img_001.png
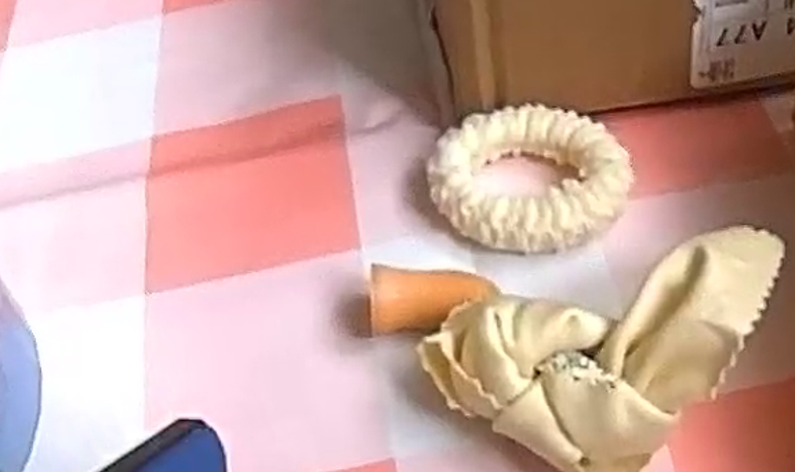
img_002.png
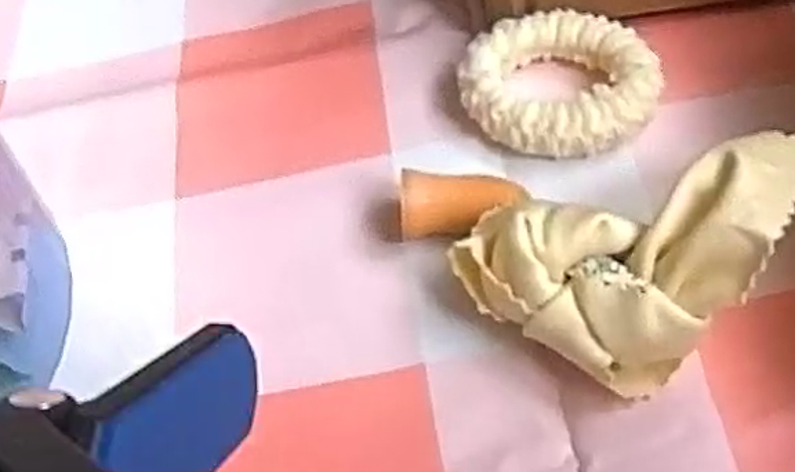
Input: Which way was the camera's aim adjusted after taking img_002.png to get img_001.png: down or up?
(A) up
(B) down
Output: A
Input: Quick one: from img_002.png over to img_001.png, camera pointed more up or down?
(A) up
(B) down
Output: A
